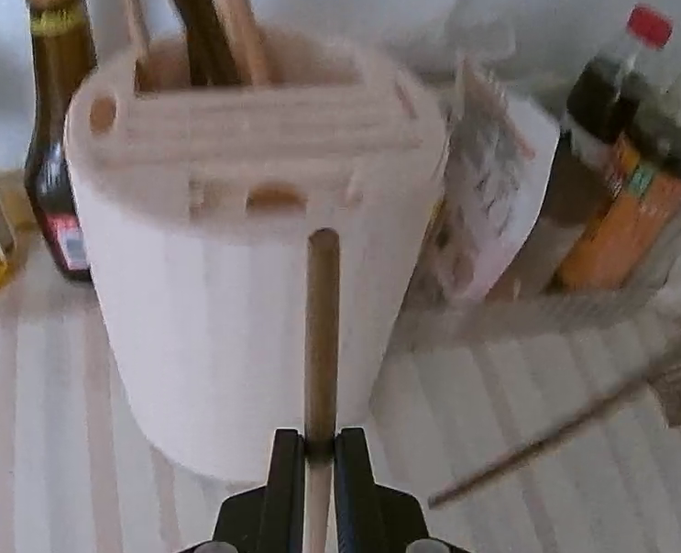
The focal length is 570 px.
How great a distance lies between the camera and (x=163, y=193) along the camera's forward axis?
0.539ft

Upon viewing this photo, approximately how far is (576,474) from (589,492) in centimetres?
1.7

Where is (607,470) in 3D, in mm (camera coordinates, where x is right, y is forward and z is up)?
(193, 354, -137)

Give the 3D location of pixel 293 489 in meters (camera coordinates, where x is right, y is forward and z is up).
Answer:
(-0.008, 0.096, -0.038)

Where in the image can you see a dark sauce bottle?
(54, 105)

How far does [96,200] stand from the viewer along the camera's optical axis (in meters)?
0.160

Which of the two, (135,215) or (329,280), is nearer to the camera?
(329,280)

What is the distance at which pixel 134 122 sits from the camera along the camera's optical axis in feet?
0.604

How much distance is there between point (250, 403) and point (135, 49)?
6.20 inches

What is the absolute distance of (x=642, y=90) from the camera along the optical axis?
32.8 cm

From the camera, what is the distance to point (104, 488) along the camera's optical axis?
0.944 feet

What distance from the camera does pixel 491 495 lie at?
1.080 ft

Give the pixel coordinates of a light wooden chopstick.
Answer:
(319,336)

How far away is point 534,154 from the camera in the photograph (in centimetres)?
25.9

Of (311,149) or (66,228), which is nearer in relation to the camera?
(311,149)

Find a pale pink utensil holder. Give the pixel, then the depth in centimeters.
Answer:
(255, 261), 16.4 centimeters

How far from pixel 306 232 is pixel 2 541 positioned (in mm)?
260

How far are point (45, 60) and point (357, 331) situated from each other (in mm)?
207

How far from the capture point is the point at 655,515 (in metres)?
0.338

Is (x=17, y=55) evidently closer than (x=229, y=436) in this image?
No
